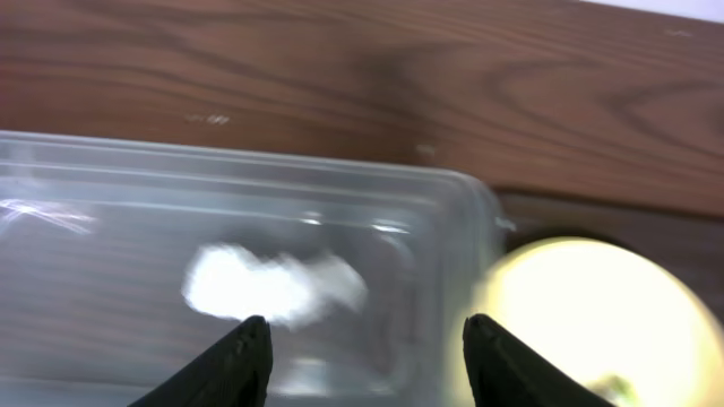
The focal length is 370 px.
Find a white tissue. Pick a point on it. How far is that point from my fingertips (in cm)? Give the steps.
Where the fingertips would meet: pixel (361, 334), depth ~ 9.5 cm
White tissue: pixel (283, 288), depth ~ 24.0 cm
Forward = object depth - fingertip depth = 24.0 - 9.5 = 14.5 cm
Right of the fingertips ~ -5.2 cm
Down from the fingertips ~ 2.1 cm
Straight-line distance = sqrt(forward**2 + right**2 + down**2) = sqrt(14.5**2 + (-5.2)**2 + 2.1**2) = 15.5 cm
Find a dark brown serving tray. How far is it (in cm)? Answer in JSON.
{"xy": [677, 239], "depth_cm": 27.4}
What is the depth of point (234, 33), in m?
0.297
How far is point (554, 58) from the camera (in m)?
0.310
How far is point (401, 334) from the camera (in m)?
0.239
